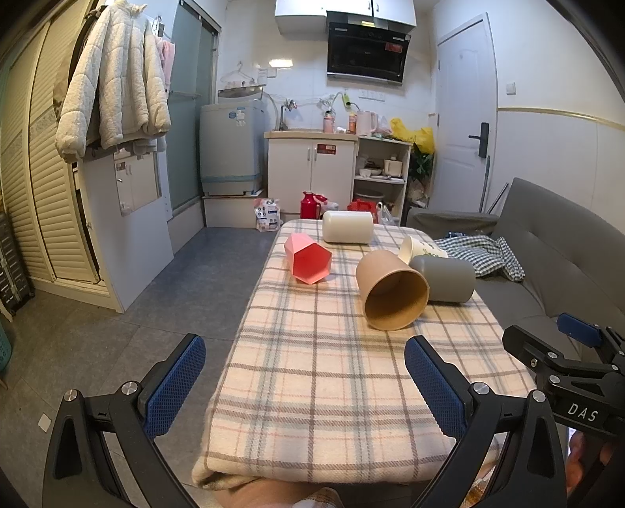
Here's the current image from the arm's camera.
depth to the white patterned cup seen at x=418, y=246 = 39.3 cm
the grey cup seen at x=445, y=280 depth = 32.2 cm
more distant: the pink hexagonal cup seen at x=309, y=258 or the white cabinet seen at x=124, y=218 = the white cabinet
